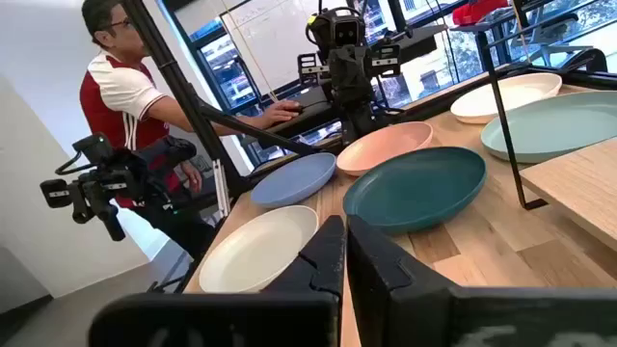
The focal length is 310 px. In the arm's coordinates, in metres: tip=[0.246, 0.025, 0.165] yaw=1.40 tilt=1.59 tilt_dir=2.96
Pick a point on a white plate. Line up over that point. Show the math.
White plate: at (255, 253)
Where the gripper would land: below the image
Error right in the image: about -0.192 m
Error up in the image: about 0.337 m
Image right, in the arm's axes = (cos(yaw), sin(yaw)) = (cos(1.40), sin(1.40)) = (0.170, 0.985)
Image up, in the arm's axes = (-sin(yaw), cos(yaw)) = (-0.985, 0.170)
Move = error right * image right + error up * image up = -0.192 * (0.170, 0.985) + 0.337 * (-0.985, 0.170) = (-0.365, -0.132) m
Target = tip + move = (0.246, 0.025) + (-0.365, -0.132) = (-0.119, -0.107) m
Distance to move = sqrt((-0.365)^2 + (-0.132)^2) = 0.388 m
Already lined up (within 0.02 m)? 0.388 >= 0.02, so no
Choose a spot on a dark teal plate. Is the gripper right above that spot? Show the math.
Dark teal plate: at (410, 194)
Where the gripper would land: below the image
Error right in the image: about 0.068 m
Error up in the image: about 0.332 m
Image right, in the arm's axes = (cos(yaw), sin(yaw)) = (cos(1.40), sin(1.40)) = (0.170, 0.985)
Image up, in the arm's axes = (-sin(yaw), cos(yaw)) = (-0.985, 0.170)
Move = error right * image right + error up * image up = 0.068 * (0.170, 0.985) + 0.332 * (-0.985, 0.170) = (-0.315, 0.123) m
Target = tip + move = (0.246, 0.025) + (-0.315, 0.123) = (-0.069, 0.148) m
Distance to move = sqrt((-0.315)^2 + 0.123^2) = 0.338 m
Lined up (within 0.02 m)? 0.338 >= 0.02, so no
